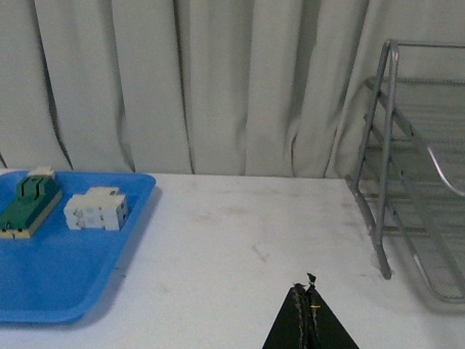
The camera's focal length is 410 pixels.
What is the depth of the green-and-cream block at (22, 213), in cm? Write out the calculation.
Real size ≈ 11.6 cm
Endpoints: (4, 239), (52, 174)
Size in pixels = sqrt((52 - 4)^2 + (239 - 174)^2) = 81 px
Depth = focal length * real size / size in pixels = 410 * 11.6 / 81 = 58.7 cm
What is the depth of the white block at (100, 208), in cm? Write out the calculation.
Real size ≈ 8.0 cm
Endpoints: (66, 207), (127, 209)
Size in pixels = sqrt((127 - 66)^2 + (209 - 207)^2) = 61 px
Depth = focal length * real size / size in pixels = 410 * 8.0 / 61 = 53.8 cm
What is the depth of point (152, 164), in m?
0.71
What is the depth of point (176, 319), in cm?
44.1
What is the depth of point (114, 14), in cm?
56.2
